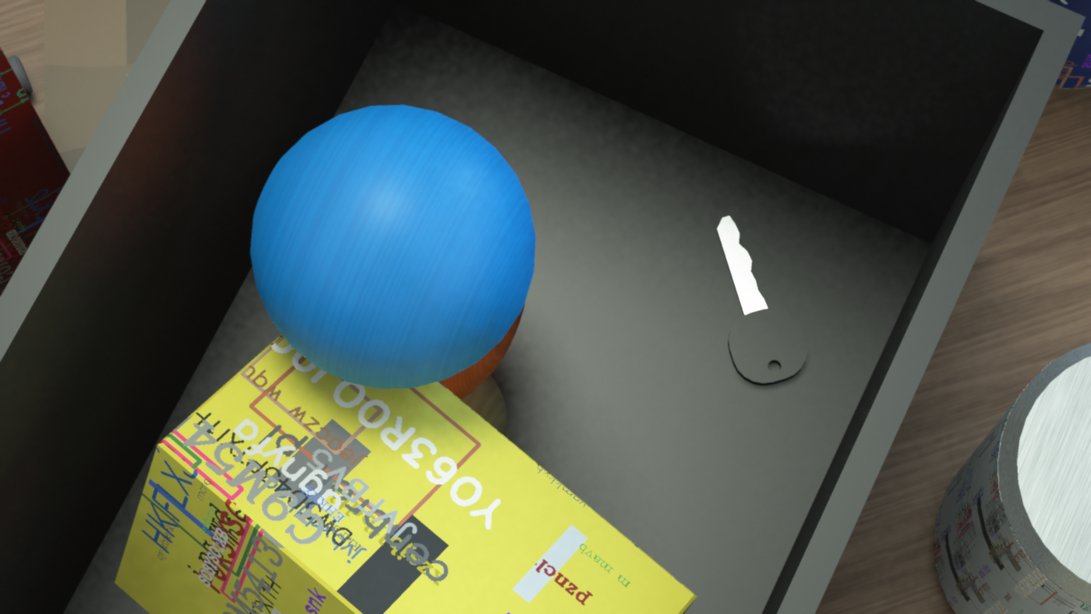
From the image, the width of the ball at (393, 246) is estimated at seven centimetres.
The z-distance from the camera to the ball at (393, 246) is fifty-four centimetres.
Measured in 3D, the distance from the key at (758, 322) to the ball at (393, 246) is twenty-one centimetres.
